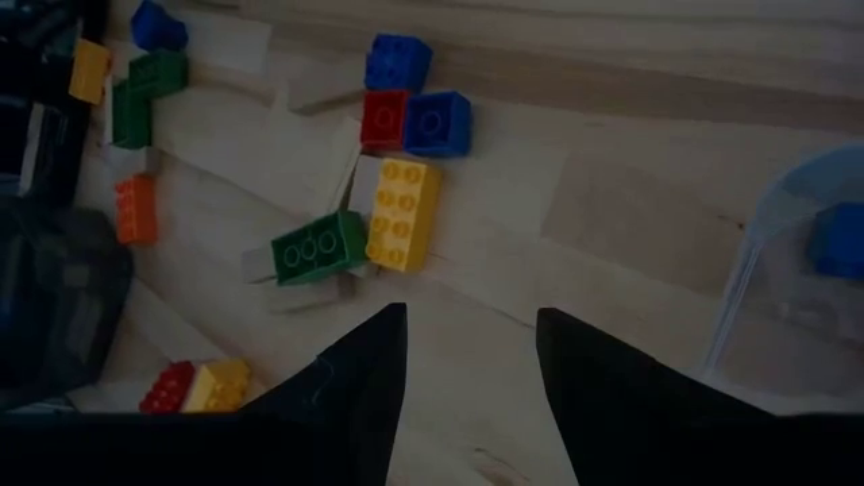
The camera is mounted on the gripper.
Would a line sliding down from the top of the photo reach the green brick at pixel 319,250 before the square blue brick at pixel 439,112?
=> no
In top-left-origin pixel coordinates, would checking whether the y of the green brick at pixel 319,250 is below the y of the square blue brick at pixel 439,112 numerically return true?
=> no
